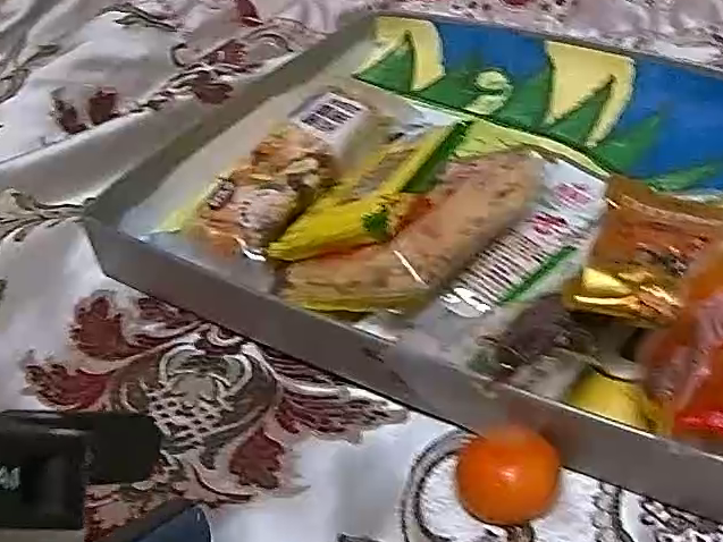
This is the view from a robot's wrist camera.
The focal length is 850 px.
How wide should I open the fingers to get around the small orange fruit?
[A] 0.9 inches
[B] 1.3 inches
B
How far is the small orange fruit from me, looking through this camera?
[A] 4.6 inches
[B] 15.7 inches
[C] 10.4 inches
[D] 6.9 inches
C
